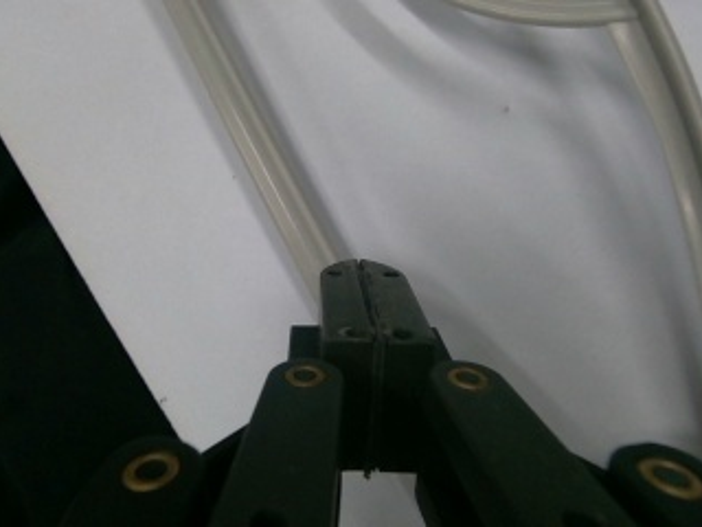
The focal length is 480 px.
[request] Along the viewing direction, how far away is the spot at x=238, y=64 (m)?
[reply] 0.145 meters, roughly.
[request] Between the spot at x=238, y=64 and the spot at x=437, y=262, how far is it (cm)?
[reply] Somewhere around 8.7 centimeters.
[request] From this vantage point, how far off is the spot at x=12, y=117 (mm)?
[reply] Roughly 149 millimeters.
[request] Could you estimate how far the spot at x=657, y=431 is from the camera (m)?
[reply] It's roughly 0.106 meters from the lens.
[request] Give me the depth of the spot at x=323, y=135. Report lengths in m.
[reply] Somewhere near 0.134 meters.
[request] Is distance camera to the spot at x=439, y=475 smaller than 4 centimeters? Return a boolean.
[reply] False
